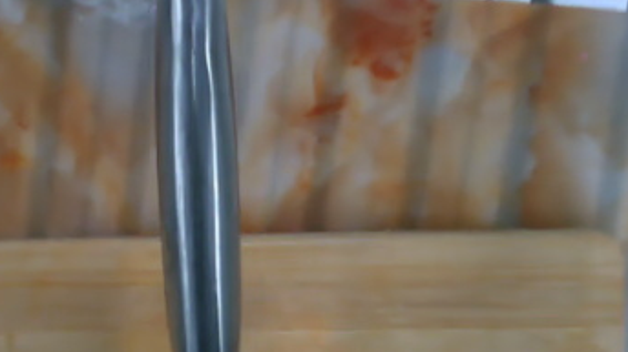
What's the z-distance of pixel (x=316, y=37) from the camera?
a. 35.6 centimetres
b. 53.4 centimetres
a.
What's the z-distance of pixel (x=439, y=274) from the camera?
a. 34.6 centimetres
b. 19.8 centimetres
a.
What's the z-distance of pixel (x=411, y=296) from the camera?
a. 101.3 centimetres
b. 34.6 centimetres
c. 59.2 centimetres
b.
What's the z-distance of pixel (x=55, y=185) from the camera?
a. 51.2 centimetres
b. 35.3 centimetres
b.
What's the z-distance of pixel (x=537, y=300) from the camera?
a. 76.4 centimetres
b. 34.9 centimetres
b.
